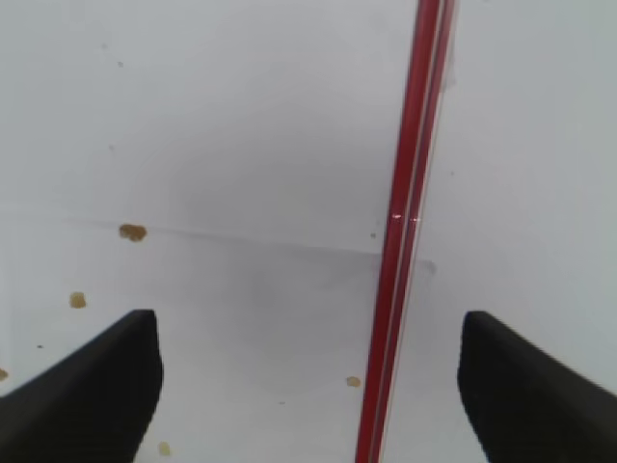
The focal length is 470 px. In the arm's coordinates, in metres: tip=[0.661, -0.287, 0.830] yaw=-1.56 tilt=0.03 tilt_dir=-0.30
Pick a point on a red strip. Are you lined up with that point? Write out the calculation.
Red strip: at (405, 222)
Spot straight below the gripper: (308, 254)
Offset right in the picture: about 0.035 m
Offset up in the picture: about 0.013 m
Picture right, in the arm's axes = (cos(yaw), sin(yaw)) = (cos(-1.56), sin(-1.56)) = (0.011, -1.000)
Picture up, in the arm's axes = (-sin(yaw), cos(yaw)) = (1.000, 0.011)
Move = offset right * picture right + offset up * picture up = 0.035 * (0.011, -1.000) + 0.013 * (1.000, 0.011) = (0.013, -0.035) m
New position = tip + move = (0.661, -0.287) + (0.013, -0.035) = (0.674, -0.322) m
Length of the move = sqrt(0.013^2 + (-0.035)^2) = 0.037 m
Lined up (within 0.02 m)? 0.037 >= 0.02, so no
